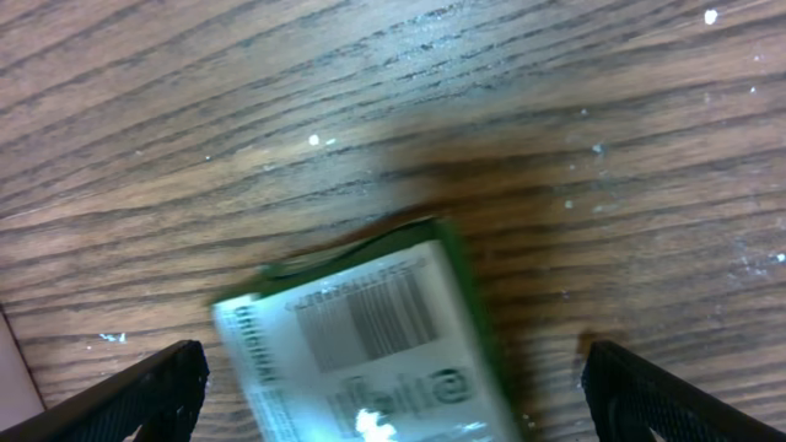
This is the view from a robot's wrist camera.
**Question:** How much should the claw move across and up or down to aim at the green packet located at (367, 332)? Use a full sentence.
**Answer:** You point straight at the green packet located at (367, 332) after moving 0.5 centimetres to the left and 1.2 centimetres up.

